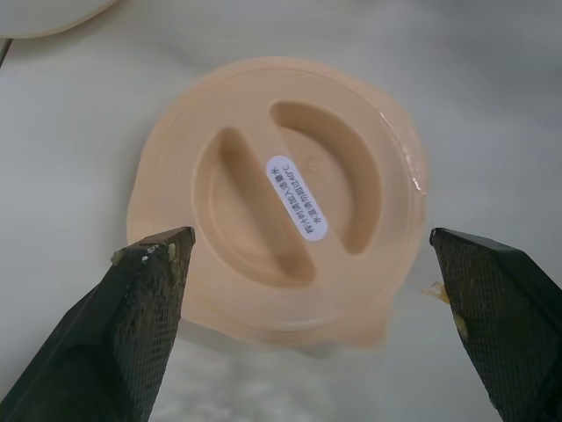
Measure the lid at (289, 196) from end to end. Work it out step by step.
Actual size ≈ 12.0 cm
Edges: (138, 170), (423, 220)
Size in pixels = √((423 − 138)² + (220 − 170)²) = 289 px
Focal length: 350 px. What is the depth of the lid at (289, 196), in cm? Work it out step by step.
Depth = focal length × actual size ÷ size in pixels = 350 × 12.0 ÷ 289 = 14.5 cm
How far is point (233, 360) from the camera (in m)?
0.154
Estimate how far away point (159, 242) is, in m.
0.080
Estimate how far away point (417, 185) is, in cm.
15.4
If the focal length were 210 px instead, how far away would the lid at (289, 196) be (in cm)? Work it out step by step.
Depth = focal length × actual size ÷ size in pixels = 210 × 12.0 ÷ 289 = 8.7 cm
